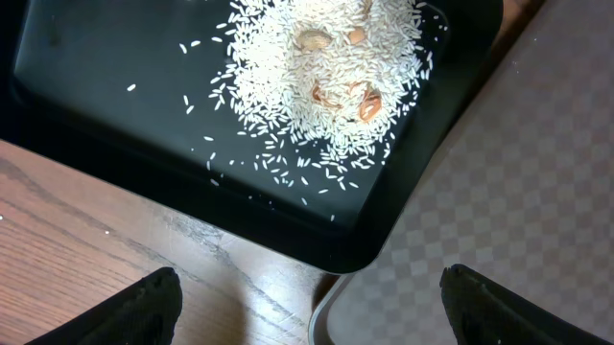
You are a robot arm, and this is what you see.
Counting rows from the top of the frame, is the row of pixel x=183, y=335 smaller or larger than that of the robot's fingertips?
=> The row number is larger for pixel x=183, y=335.
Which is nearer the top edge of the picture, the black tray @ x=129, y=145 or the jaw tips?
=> The black tray @ x=129, y=145 is nearer the top of the picture than the jaw tips.
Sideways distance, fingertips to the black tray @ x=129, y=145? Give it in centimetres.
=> Centering the tool tip on the black tray calls for a sideways translation of 12.1 cm to the left.
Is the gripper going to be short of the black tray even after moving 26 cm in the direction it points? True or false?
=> false
